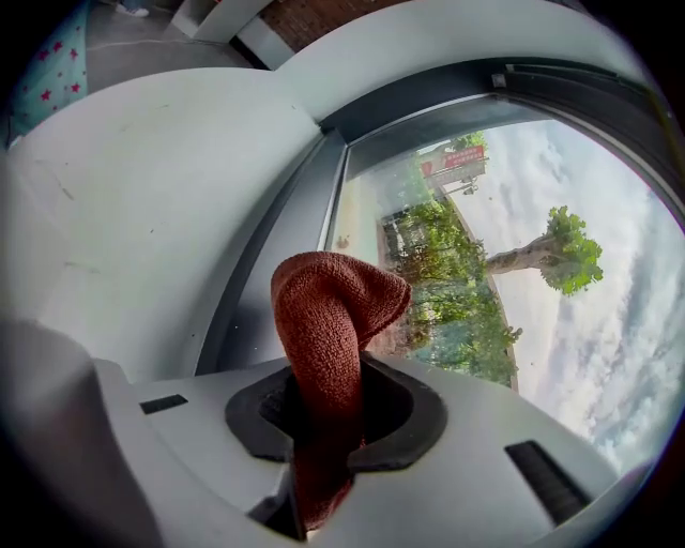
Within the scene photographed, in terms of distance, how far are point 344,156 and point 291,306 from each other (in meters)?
0.505

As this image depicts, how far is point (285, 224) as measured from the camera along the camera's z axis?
0.590 feet

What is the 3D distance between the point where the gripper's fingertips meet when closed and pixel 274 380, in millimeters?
48

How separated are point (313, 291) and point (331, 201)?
0.787 feet

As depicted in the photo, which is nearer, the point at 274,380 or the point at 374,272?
the point at 274,380

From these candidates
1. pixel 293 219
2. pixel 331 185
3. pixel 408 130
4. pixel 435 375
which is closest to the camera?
pixel 435 375

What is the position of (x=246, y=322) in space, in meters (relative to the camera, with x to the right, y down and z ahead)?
(-0.077, 0.042, 0.117)

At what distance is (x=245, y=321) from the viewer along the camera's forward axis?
0.117 metres

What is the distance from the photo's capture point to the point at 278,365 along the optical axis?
0.078 m

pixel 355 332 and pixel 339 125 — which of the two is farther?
pixel 339 125

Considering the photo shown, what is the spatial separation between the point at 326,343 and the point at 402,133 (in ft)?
2.146

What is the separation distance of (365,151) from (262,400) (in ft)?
2.216

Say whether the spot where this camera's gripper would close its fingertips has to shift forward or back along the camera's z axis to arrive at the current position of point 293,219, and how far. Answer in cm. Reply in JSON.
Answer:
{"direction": "forward", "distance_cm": 8.7}

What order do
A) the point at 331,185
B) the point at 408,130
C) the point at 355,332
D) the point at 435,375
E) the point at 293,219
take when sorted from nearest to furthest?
the point at 435,375 < the point at 355,332 < the point at 293,219 < the point at 331,185 < the point at 408,130

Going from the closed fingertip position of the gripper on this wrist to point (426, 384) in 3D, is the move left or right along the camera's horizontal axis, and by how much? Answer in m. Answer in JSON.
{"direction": "right", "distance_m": 0.045}

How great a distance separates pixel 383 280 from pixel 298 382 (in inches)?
2.86

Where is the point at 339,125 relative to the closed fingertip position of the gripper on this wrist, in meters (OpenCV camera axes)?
(0.003, -0.549, 0.339)

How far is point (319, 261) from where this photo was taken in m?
0.085

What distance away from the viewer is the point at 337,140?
0.432 meters

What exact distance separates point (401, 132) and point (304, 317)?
64.7cm

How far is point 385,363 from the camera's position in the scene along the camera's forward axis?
0.080m

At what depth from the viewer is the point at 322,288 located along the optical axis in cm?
8.3

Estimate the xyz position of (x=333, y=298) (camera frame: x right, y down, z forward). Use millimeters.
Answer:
(-4, 14, 84)

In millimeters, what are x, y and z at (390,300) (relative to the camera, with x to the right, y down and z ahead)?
(29, 17, 92)

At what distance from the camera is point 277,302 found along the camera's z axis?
0.255 feet

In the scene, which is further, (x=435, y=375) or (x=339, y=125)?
(x=339, y=125)

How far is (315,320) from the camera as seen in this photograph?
0.076m
